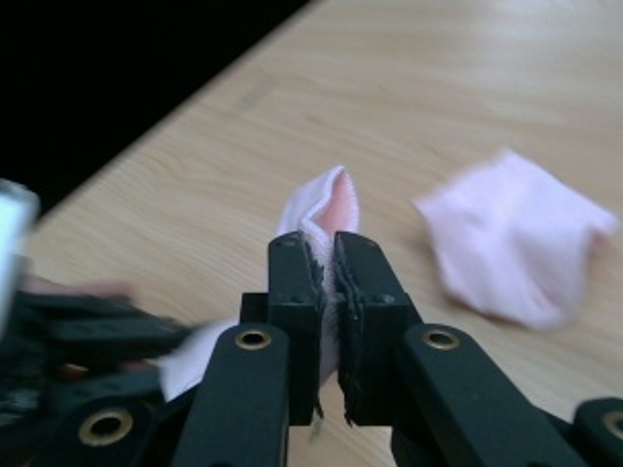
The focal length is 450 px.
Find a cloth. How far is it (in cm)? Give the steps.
Pixel: (519, 228)
Edge pixels: (437, 193), (583, 288)
Size in pixels = sqrt((583 - 437)**2 + (288 - 193)**2) = 174 px
Real size ~ 9.0 cm
Depth = focal length * real size / size in pixels = 450 * 9.0 / 174 = 23.3 cm
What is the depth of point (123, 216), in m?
0.40
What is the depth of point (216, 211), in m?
0.37
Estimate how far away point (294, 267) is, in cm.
9.2
